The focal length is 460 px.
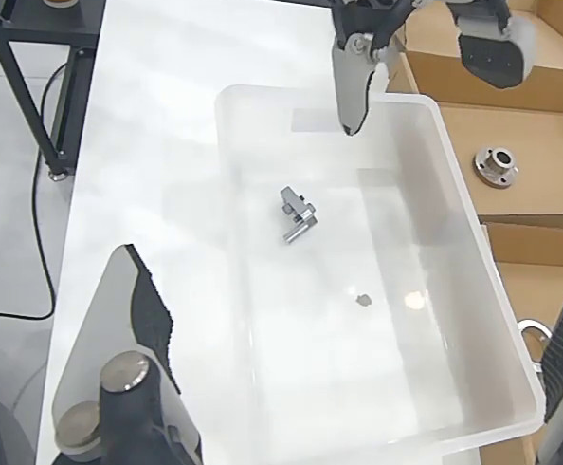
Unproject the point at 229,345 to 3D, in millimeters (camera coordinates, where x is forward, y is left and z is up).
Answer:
(366, 38, -85)

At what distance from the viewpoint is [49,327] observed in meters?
1.008

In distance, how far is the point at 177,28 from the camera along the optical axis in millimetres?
518

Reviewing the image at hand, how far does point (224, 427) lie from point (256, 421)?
22 mm

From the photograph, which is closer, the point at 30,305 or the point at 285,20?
the point at 285,20

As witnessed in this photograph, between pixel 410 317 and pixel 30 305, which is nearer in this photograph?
pixel 410 317

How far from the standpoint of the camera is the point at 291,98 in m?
0.405

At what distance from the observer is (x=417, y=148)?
411mm

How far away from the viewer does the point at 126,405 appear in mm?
84

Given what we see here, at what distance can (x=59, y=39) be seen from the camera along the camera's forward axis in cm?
76.2

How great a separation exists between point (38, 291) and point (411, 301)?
2.855 ft

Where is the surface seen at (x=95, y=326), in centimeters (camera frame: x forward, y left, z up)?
(10.2, 3.6, -1.9)

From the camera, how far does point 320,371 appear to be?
36.3cm

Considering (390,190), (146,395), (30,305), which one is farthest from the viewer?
(30,305)

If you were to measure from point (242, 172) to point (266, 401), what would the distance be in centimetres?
19.9

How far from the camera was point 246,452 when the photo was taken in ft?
1.095

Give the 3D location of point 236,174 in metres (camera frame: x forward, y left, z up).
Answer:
(0.436, 0.042, 0.051)

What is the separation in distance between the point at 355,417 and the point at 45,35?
73.0 cm

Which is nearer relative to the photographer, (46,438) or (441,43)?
(46,438)

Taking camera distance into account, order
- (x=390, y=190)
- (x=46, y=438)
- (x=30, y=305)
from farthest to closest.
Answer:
1. (x=30, y=305)
2. (x=390, y=190)
3. (x=46, y=438)

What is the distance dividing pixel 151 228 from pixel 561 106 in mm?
521

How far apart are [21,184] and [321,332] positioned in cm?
98.4

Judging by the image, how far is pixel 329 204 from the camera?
0.432m
